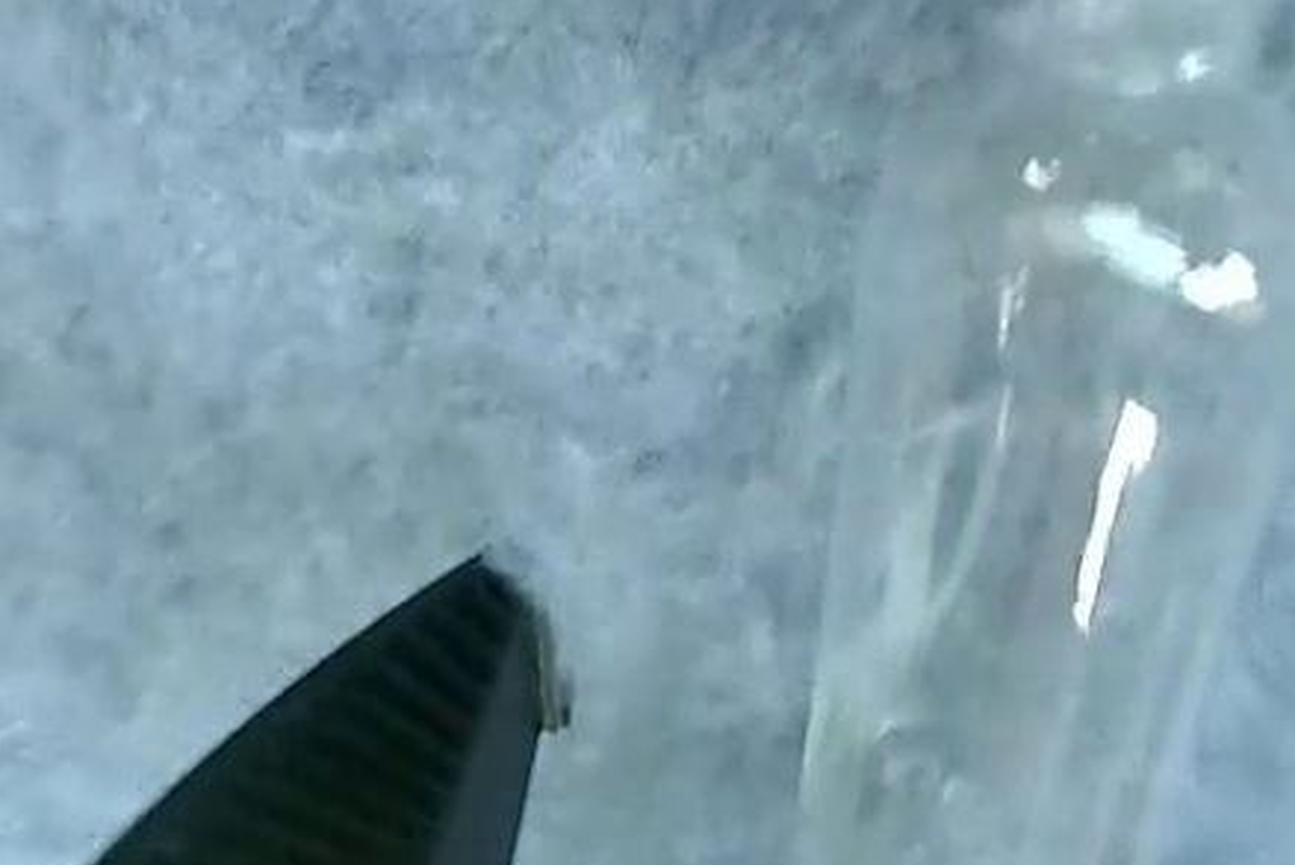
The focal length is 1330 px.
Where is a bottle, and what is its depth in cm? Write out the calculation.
Position in the image: (1095, 284)
Endpoints: (848, 424), (1275, 478)
Apparent span = sqrt((1275 - 848)**2 + (478 - 424)**2) = 430 px
Real span ~ 5.0 cm
Distance = focal length * real span / apparent span = 1330 * 5.0 / 430 = 15.5 cm
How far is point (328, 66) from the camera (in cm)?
14.4
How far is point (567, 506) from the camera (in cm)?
16.9
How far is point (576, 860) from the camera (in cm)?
19.9
